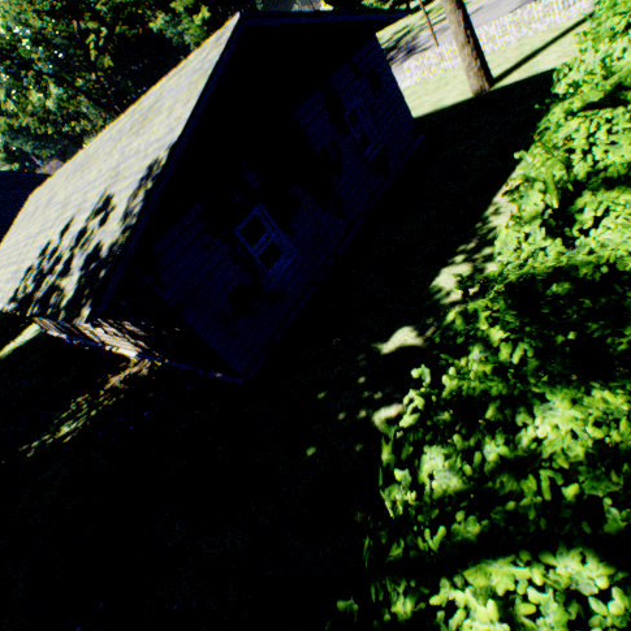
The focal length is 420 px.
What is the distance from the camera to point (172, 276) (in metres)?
8.01

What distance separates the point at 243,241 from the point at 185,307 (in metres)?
1.96

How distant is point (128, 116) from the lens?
1224 centimetres

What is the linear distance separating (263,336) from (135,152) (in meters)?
5.05

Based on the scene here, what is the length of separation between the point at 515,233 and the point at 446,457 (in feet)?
8.59

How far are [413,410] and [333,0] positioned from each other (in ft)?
214

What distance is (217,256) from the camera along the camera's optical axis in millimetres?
8659

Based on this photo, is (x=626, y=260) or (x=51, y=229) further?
(x=51, y=229)

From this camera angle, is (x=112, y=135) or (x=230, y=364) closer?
(x=230, y=364)

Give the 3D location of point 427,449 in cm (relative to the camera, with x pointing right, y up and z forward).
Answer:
(91, -107, 345)

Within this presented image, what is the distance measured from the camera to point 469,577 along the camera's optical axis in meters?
2.72

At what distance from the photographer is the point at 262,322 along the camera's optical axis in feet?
31.2

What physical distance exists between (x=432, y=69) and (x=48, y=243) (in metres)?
19.8

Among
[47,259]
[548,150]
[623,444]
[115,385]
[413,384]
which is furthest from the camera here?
[115,385]

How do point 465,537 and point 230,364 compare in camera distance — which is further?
point 230,364

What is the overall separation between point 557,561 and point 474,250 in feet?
21.9

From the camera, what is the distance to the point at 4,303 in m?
12.7

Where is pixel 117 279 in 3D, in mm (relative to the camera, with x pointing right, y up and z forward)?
(-3232, 617, 6839)

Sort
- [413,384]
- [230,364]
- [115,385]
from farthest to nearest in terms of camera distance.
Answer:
[115,385] → [230,364] → [413,384]

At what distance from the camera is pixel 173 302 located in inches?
317

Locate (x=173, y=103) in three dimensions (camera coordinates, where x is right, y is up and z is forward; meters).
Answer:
(-3.07, 4.61, 8.76)

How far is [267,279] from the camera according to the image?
9.56m

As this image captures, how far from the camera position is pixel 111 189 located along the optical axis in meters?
9.34
